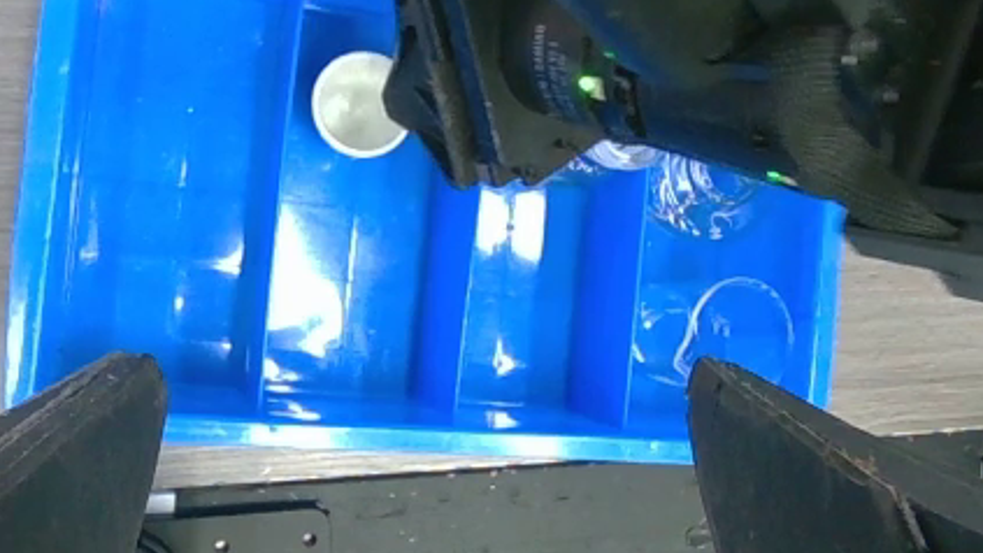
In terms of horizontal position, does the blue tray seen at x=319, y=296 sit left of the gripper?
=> yes
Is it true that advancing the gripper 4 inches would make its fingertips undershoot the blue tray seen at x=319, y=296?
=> yes
